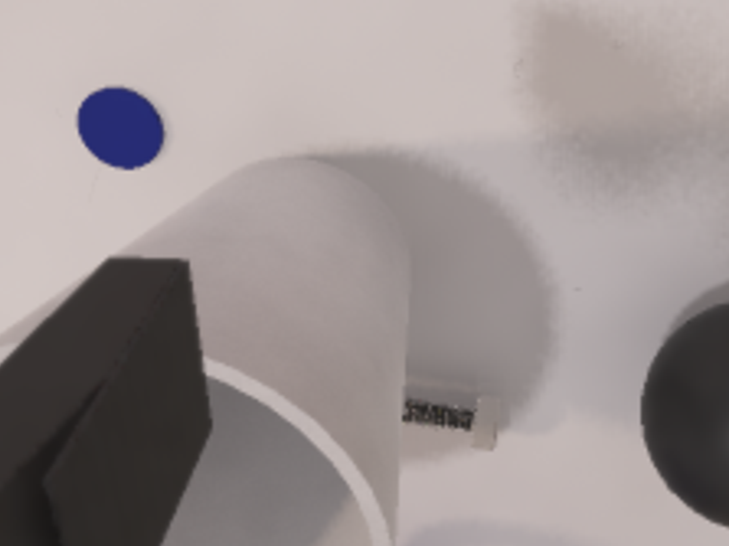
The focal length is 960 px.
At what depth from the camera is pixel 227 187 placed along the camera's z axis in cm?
23.0

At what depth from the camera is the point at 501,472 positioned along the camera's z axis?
288mm

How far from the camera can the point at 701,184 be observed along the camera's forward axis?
0.235 meters

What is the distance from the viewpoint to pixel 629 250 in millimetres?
247

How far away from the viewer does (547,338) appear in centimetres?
26.4

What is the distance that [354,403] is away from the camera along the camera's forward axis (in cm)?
16.7

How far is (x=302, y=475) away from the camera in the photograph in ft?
0.770

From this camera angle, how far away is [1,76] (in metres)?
0.258
